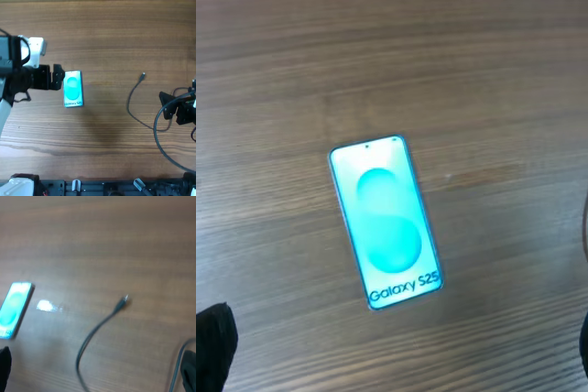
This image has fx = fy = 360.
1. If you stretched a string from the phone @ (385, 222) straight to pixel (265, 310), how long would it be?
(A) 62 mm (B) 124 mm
B
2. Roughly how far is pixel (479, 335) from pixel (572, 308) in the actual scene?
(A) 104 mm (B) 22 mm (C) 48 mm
A
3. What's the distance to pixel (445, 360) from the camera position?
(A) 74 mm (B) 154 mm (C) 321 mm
C
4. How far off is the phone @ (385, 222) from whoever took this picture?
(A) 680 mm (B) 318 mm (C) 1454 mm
B
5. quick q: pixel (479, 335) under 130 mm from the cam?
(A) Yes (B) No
B
